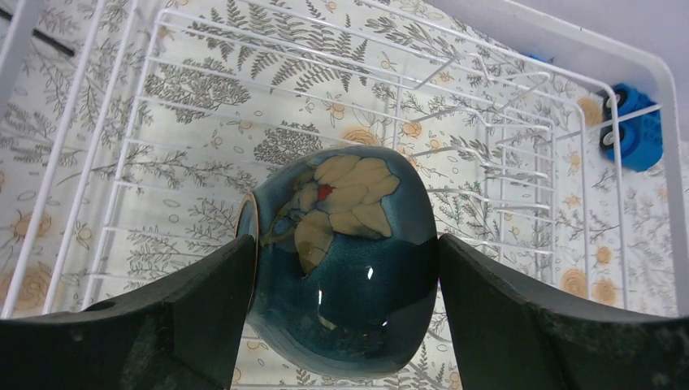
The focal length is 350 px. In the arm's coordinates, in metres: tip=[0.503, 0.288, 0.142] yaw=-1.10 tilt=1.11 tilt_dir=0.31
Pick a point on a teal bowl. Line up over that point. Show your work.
Teal bowl: at (338, 219)
Where the gripper would land: (345, 242)
Offset right in the image ≈ -0.009 m
Offset up in the image ≈ 0.006 m
Image right, in the arm's axes = (cos(yaw), sin(yaw)) = (cos(-1.10), sin(-1.10)) = (0.454, -0.891)
Image up, in the arm's axes = (-sin(yaw), cos(yaw)) = (0.891, 0.454)
Move = offset right × image right + offset up × image up = -0.009 × (0.454, -0.891) + 0.006 × (0.891, 0.454) = (0.001, 0.011) m
New position = tip + move = (0.503, 0.288) + (0.001, 0.011) = (0.504, 0.299) m
Distance to move = √(0.001² + 0.011²) = 0.011 m
Already lined up (within 0.02 m)? 0.011 < 0.02, so yes
